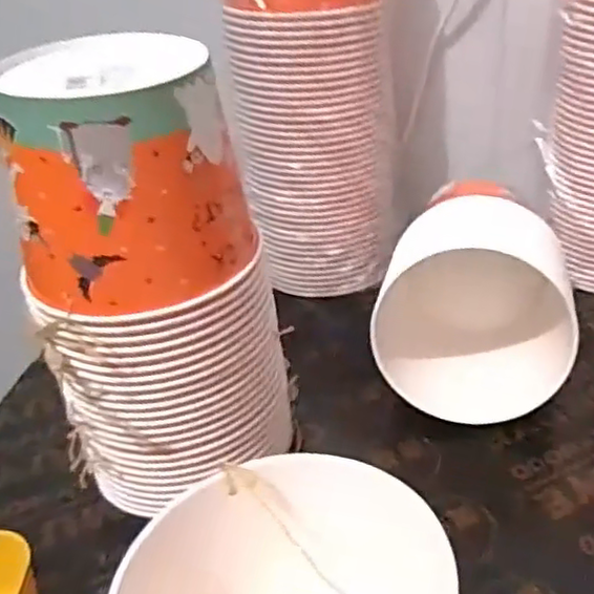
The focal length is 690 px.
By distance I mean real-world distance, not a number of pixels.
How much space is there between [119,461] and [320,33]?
0.419 meters

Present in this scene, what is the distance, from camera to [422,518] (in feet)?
1.167

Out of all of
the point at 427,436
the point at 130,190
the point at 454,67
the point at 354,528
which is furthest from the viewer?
the point at 454,67

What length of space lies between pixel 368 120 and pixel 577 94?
21.0cm

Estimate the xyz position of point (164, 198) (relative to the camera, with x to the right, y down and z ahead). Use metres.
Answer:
(-0.076, -0.057, 0.427)

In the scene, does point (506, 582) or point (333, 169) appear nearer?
point (506, 582)

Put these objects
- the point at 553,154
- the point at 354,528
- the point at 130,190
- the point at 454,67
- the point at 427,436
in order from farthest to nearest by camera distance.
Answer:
1. the point at 454,67
2. the point at 553,154
3. the point at 427,436
4. the point at 130,190
5. the point at 354,528

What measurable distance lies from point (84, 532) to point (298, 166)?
1.279ft

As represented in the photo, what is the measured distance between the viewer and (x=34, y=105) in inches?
15.74

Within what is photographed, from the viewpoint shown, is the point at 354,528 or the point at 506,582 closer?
the point at 354,528

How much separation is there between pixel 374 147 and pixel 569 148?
203mm

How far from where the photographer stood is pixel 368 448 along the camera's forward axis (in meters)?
0.583

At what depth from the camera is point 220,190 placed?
0.458 m

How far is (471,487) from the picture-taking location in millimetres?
538

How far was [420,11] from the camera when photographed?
742 mm

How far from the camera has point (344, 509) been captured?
369 mm

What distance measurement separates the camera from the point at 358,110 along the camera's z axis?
0.712 m

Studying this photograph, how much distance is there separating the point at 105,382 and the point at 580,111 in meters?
0.507

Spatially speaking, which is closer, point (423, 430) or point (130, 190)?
point (130, 190)

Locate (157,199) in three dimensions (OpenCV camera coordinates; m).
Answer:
(-0.079, -0.057, 0.426)

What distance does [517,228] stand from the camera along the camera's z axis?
0.588 metres

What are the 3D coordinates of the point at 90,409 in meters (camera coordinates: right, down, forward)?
(-0.140, 0.079, 0.505)

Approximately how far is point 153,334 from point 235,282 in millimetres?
63
